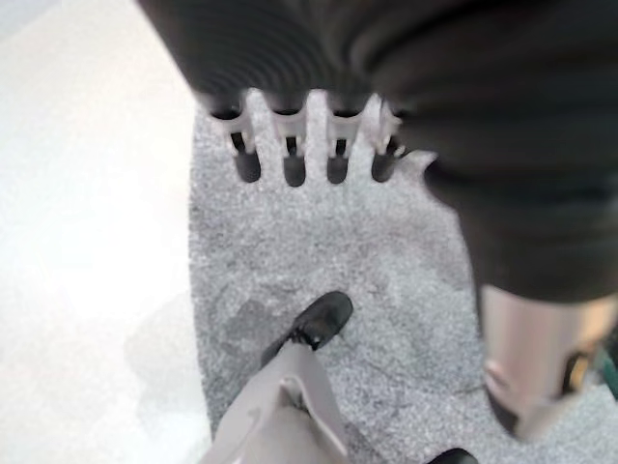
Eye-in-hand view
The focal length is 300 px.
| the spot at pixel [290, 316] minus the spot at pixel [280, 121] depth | 44.8cm |
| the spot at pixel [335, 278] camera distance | 57.9cm |
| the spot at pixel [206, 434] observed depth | 54.2cm |
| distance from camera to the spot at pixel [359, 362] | 55.2cm |
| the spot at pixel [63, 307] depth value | 56.2cm |
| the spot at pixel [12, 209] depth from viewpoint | 58.8cm |
